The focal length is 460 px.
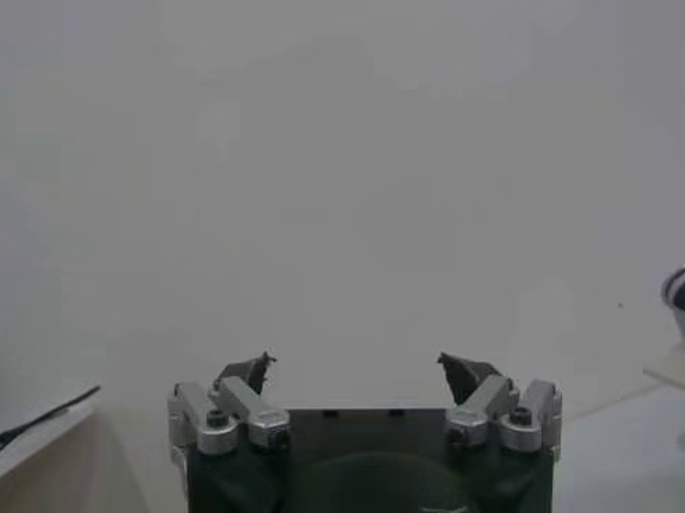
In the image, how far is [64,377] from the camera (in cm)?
65.3

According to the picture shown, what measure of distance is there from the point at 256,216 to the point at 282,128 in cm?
12.4

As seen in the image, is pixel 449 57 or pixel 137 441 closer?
pixel 449 57

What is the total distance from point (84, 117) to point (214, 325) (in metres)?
0.338

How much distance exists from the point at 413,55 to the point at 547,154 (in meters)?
0.225

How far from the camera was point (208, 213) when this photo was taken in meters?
0.631

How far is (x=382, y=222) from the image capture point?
634 mm

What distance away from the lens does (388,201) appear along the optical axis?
0.631 metres

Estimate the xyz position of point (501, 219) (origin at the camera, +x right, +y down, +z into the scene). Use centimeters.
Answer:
(21.8, -5.1, 63.6)

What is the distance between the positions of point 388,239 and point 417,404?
0.793 feet

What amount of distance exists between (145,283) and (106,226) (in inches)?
3.79

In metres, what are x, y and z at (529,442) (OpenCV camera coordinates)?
(0.061, 0.061, 0.150)

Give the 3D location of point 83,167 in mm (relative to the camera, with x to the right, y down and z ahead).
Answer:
(-361, -123, 625)

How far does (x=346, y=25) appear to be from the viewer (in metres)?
0.609

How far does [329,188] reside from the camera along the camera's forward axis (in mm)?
629

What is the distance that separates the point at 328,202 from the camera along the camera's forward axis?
63.0cm

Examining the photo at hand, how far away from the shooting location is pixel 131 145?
24.50 inches

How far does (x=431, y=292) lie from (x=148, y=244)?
0.401 m

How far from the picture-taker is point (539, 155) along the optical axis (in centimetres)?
62.8
